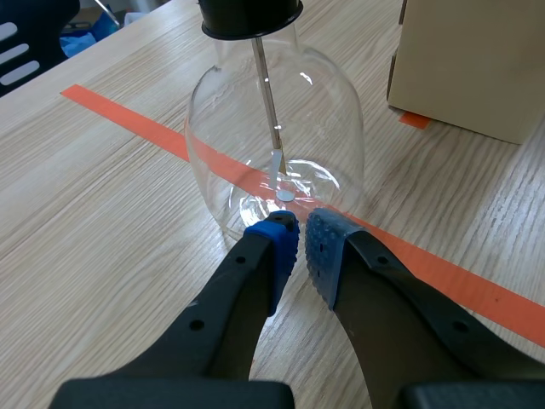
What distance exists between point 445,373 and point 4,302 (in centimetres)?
23.7

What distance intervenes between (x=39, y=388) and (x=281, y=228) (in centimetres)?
15.5

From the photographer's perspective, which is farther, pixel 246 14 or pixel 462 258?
pixel 462 258

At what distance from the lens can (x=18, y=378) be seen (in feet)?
0.558

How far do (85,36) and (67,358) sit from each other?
1.696 m

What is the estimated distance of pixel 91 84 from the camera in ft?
1.114

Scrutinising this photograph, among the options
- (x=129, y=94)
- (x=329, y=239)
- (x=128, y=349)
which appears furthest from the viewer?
(x=129, y=94)

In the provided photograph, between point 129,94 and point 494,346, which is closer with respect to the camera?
point 494,346

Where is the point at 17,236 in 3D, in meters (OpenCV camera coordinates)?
(-0.177, 0.017, 0.227)

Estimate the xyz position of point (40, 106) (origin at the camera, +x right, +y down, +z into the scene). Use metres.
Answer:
(-0.231, -0.103, 0.326)

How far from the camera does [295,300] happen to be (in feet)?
0.582

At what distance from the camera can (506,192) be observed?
202mm

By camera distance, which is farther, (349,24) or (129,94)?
(349,24)

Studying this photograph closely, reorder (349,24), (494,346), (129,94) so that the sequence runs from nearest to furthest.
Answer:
1. (494,346)
2. (129,94)
3. (349,24)

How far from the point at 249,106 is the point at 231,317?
10.0cm

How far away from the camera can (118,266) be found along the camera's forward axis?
0.667 ft

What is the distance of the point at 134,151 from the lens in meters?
0.266

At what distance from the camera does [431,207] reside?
20.2 cm

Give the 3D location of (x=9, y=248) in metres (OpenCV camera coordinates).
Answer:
(-0.178, 0.025, 0.222)

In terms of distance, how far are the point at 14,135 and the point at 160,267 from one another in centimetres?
22.1

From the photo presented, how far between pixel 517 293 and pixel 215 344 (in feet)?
0.550

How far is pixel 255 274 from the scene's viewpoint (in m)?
0.090

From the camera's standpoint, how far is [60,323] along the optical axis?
18.5cm
